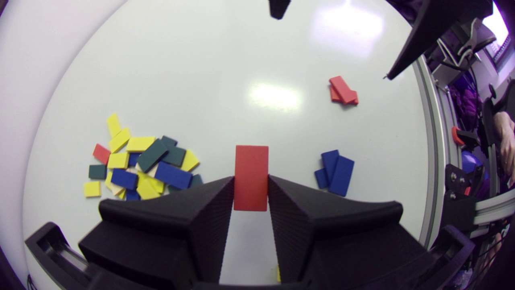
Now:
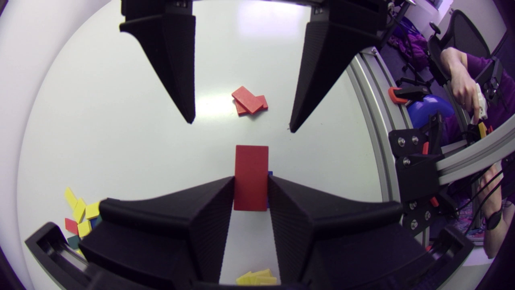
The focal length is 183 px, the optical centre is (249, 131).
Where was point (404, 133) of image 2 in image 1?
[456, 170]
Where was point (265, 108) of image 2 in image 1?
[355, 104]
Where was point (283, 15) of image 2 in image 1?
[376, 28]
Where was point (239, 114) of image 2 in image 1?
[333, 100]
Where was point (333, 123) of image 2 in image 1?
[404, 139]
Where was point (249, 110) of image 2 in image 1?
[343, 99]
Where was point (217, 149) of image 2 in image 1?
[305, 125]
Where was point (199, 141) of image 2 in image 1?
[289, 111]
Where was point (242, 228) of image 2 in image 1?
hidden
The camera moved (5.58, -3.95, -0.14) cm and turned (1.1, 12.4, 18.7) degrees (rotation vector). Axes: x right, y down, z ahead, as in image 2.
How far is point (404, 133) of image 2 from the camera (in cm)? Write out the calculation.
Same point in image 1: (456, 170)
Lens distortion: too large to triangulate
Depth by eye: about 19.8 cm
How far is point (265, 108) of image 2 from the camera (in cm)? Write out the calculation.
Same point in image 1: (355, 104)
Lens distortion: too large to triangulate
Depth by eye: about 24.9 cm
